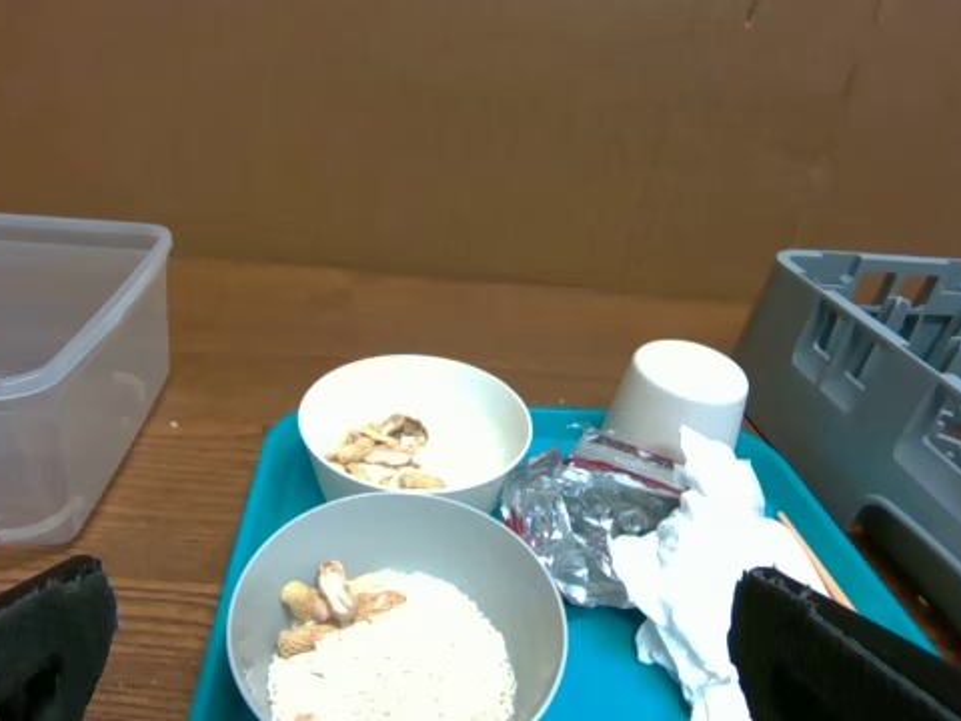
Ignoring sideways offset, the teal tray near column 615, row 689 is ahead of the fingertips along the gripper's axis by 0.105 meters.
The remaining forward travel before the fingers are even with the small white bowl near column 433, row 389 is 0.270 meters.
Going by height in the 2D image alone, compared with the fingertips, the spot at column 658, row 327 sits higher.
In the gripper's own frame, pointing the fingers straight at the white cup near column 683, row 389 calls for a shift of 0.125 meters right and 0.077 meters down.
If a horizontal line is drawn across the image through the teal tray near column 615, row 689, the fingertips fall above it.
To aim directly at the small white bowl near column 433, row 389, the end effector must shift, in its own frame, down.
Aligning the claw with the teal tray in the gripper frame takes 0.078 meters right and 0.161 meters down.
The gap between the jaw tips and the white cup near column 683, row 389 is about 0.252 meters.
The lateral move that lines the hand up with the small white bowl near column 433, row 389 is 0.006 meters right.
